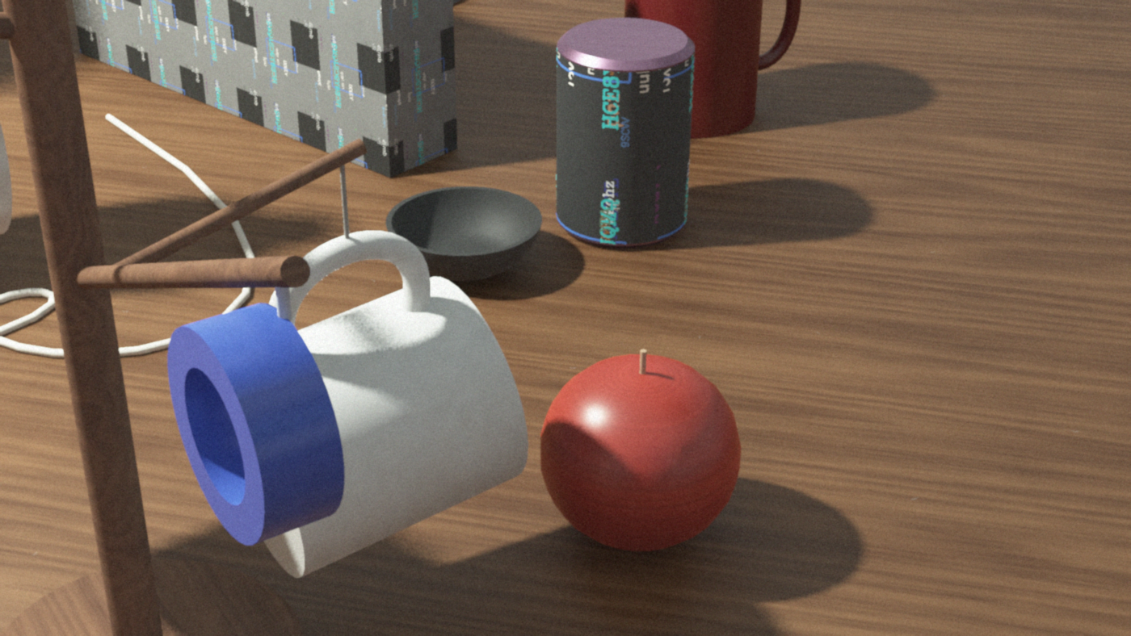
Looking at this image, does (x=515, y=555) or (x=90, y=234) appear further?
(x=515, y=555)

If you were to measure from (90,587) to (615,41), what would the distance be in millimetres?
407

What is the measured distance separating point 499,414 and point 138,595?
14.0 cm

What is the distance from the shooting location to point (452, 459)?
22.44 inches

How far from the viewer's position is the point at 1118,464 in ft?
2.343

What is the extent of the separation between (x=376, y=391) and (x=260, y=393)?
21.9 centimetres

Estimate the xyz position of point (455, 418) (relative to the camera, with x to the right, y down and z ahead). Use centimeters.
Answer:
(-3.9, 3.5, 56.6)

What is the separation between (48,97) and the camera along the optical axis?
1.529 ft

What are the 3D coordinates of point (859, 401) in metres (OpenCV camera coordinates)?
(0.138, 0.039, 0.758)

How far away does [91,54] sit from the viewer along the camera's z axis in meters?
1.138

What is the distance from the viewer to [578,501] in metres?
0.628

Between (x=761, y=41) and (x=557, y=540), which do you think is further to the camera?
(x=761, y=41)

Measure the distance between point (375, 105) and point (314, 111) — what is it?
5.9 centimetres

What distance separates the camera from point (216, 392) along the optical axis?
0.372m

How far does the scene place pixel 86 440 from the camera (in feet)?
1.727

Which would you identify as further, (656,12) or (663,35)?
(656,12)

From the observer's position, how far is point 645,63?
2.746 feet
